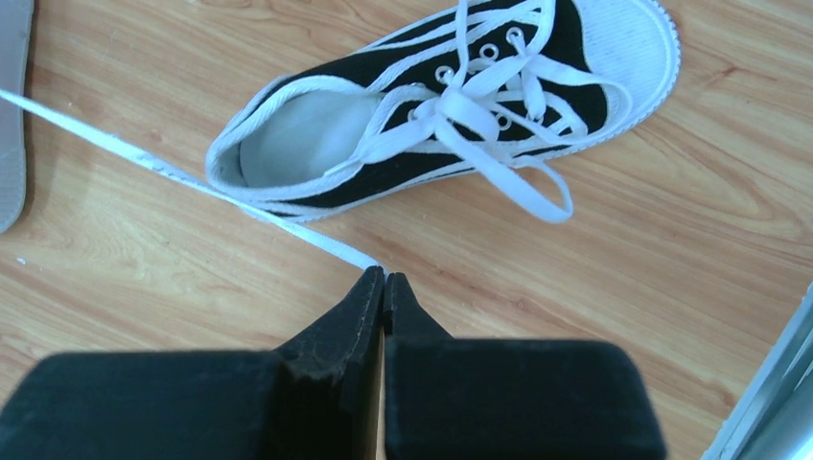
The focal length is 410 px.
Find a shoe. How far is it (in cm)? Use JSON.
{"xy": [447, 103], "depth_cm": 16.3}
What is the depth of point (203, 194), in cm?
27.3
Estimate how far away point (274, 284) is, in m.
0.276
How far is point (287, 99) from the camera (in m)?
0.183
